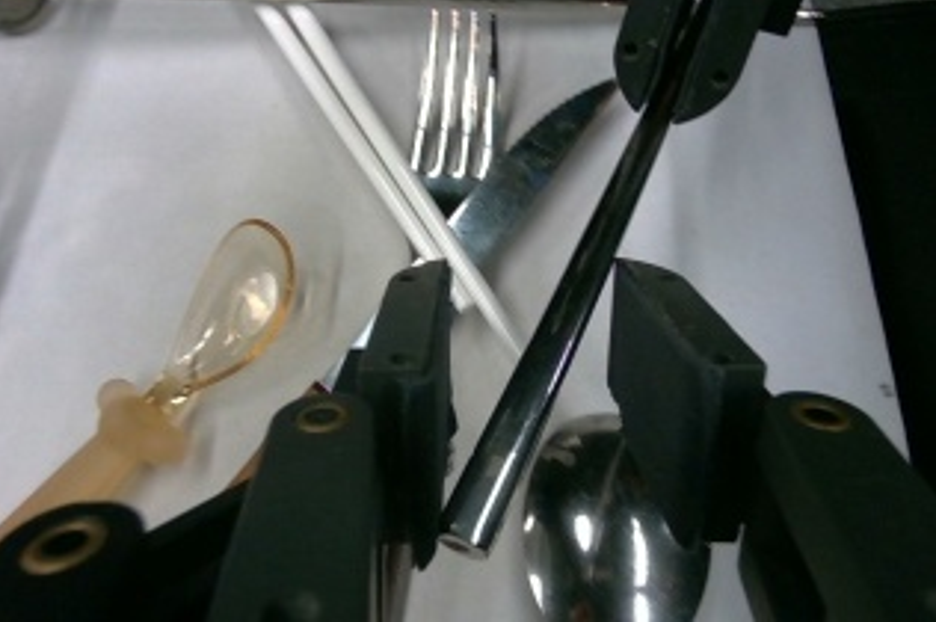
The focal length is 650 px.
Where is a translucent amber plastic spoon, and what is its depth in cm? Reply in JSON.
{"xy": [247, 288], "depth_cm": 16.5}
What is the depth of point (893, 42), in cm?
28.4
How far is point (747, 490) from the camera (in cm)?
7.3
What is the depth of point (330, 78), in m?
0.19
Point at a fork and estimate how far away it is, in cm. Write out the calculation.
Location: (451, 155)
Edge pixels: (419, 108), (496, 116)
Size in pixels = √((496 − 419)² + (116 − 108)²) = 77 px
Real size ≈ 2.2 cm
Distance from the camera = focal length × real size ÷ size in pixels = 650 × 2.2 ÷ 77 = 18.6 cm
